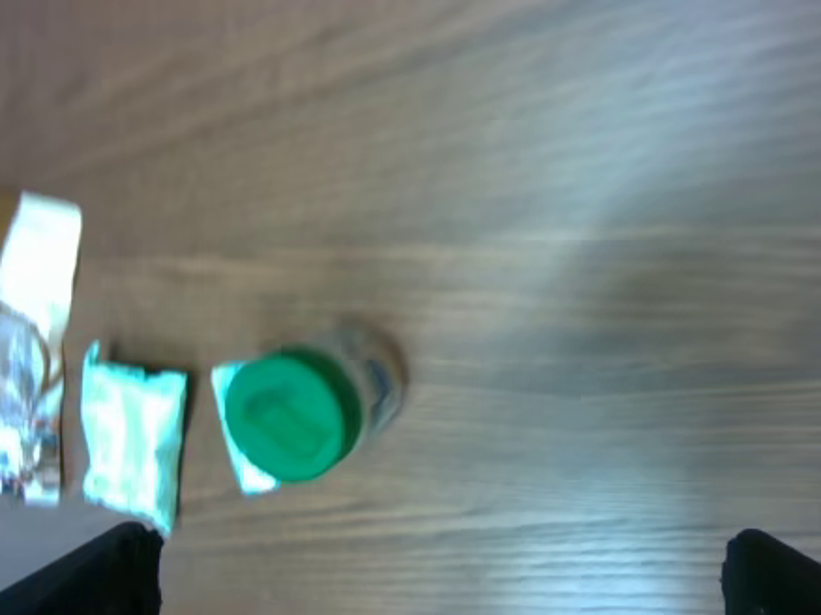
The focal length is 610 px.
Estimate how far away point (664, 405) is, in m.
0.33
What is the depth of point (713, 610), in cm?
33.9
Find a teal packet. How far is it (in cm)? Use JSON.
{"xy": [134, 400], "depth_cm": 39.5}
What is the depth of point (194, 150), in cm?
37.5
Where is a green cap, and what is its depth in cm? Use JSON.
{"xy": [293, 402], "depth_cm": 29.1}
